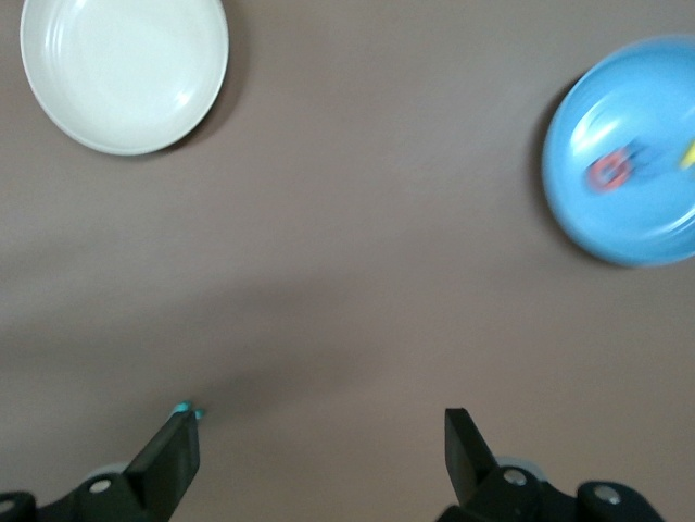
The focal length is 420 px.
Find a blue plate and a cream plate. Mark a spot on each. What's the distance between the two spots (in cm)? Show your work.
Blue plate: pixel (619, 152), depth ≈ 39.6 cm
Cream plate: pixel (126, 73), depth ≈ 41.4 cm
Gap across the image ≈ 48.6 cm
Depth gap = 41.4 - 39.6 = 1.8 cm
Straight-line distance = sqrt(gap across the image^2 + depth gap^2) = sqrt(48.6^2 + 1.8^2) = 48.6 cm
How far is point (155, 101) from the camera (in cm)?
41.6
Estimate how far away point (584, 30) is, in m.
0.394
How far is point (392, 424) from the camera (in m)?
0.447
